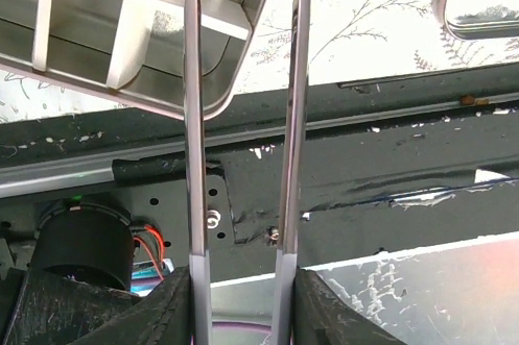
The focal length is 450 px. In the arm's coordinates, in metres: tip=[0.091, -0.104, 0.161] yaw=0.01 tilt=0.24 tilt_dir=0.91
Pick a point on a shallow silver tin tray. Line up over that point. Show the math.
Shallow silver tin tray: at (73, 25)
Going straight down, the gripper lands at: (210, 90)
Error right in the image ≈ -0.069 m
Error up in the image ≈ 0.042 m
Image right, in the arm's axes = (cos(yaw), sin(yaw)) = (cos(0.01), sin(0.01)) = (1.000, 0.010)
Image up, in the arm's axes = (-sin(yaw), cos(yaw)) = (-0.010, 1.000)
Move = error right * image right + error up * image up = -0.069 * (1.000, 0.010) + 0.042 * (-0.010, 1.000) = (-0.069, 0.041) m
Goal = tip + move = (0.091, -0.104) + (-0.069, 0.041) = (0.022, -0.063) m
Length of the move = sqrt((-0.069)^2 + 0.041^2) = 0.080 m
Lined up before the move (within 0.02 m)? 0.080 >= 0.02, so no
